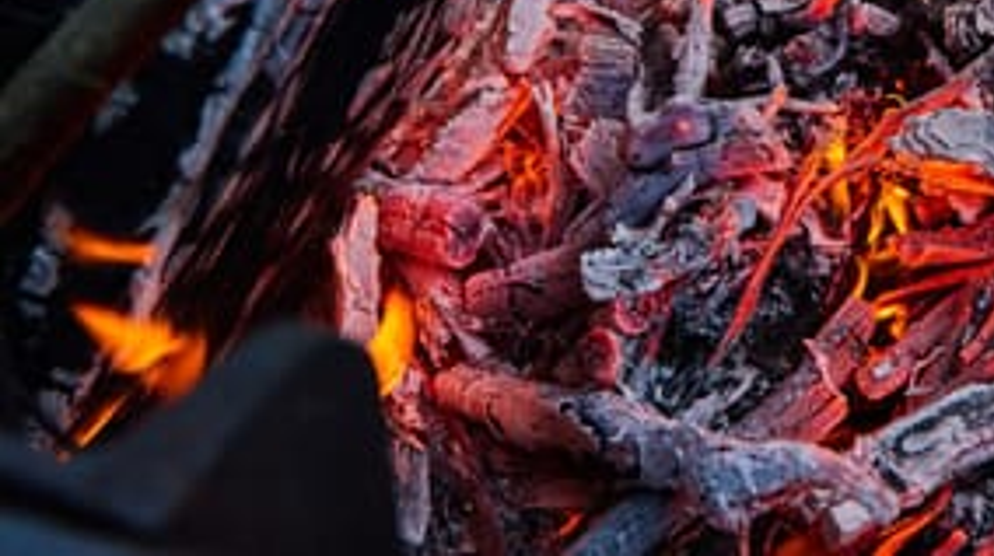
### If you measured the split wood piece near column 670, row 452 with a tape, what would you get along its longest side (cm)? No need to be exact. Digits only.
9

